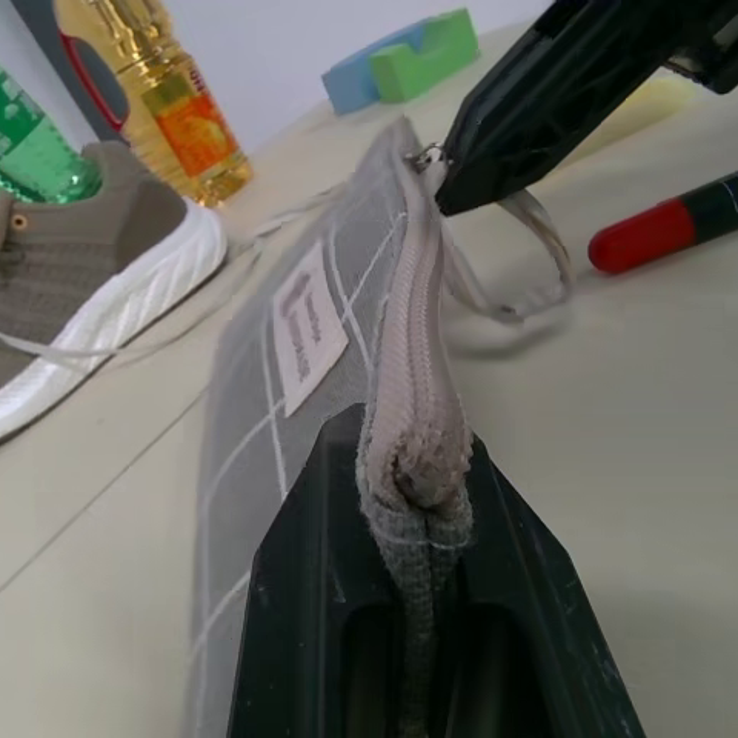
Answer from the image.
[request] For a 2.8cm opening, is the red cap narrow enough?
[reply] Yes.
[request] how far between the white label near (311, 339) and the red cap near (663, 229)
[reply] 13.0cm.
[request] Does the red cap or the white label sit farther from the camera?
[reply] The red cap.
